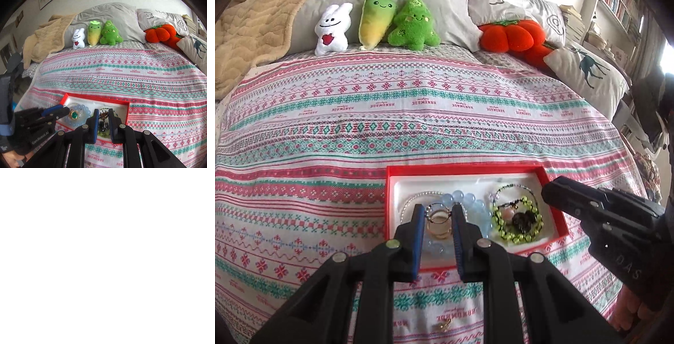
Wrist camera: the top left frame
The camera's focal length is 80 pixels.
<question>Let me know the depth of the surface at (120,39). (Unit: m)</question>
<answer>Its depth is about 0.47 metres.</answer>
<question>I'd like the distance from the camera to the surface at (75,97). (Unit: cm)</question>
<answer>Looks like 21 centimetres.</answer>
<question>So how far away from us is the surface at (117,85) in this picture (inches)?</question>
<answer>10 inches or so.</answer>
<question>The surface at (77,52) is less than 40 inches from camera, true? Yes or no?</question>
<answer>yes</answer>
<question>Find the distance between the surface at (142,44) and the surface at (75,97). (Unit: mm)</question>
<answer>Somewhere around 687 millimetres.</answer>
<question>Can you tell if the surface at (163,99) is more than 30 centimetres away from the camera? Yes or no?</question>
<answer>no</answer>
